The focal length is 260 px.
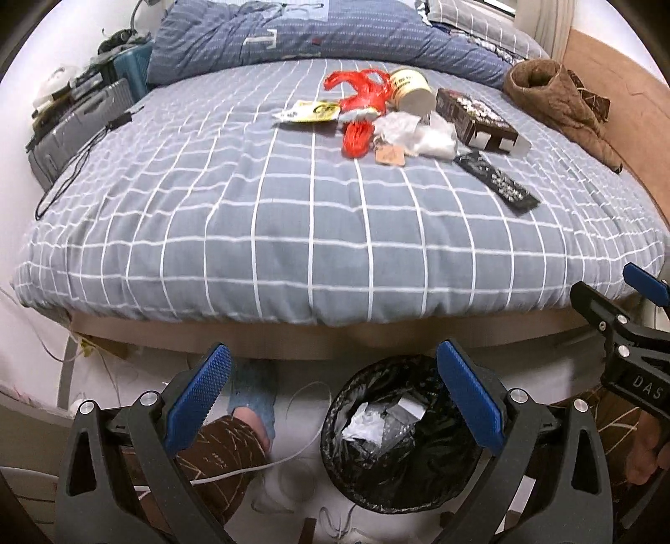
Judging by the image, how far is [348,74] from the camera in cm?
30.9

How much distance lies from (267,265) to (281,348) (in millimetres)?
186

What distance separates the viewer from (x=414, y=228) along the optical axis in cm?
21.3

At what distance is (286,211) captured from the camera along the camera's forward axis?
214 mm

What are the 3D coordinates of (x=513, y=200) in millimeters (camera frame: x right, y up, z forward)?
(198, 82, 223)

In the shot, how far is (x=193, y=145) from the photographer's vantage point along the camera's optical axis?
11.37 inches

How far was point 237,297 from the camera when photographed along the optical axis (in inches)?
8.37

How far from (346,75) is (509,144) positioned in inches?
10.77

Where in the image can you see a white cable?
[251,468]

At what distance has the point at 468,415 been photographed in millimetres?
75

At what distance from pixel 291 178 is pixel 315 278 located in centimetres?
10.4

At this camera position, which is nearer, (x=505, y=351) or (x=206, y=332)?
(x=206, y=332)

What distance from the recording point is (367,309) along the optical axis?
210 mm

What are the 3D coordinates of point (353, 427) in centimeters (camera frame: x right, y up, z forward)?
(4.6, -33.9, 50.1)

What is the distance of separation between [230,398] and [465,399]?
2.010 ft

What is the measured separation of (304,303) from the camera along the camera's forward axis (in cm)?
21.2

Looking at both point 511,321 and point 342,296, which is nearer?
point 342,296

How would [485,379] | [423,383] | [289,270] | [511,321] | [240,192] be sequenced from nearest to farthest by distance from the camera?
[485,379]
[289,270]
[240,192]
[511,321]
[423,383]
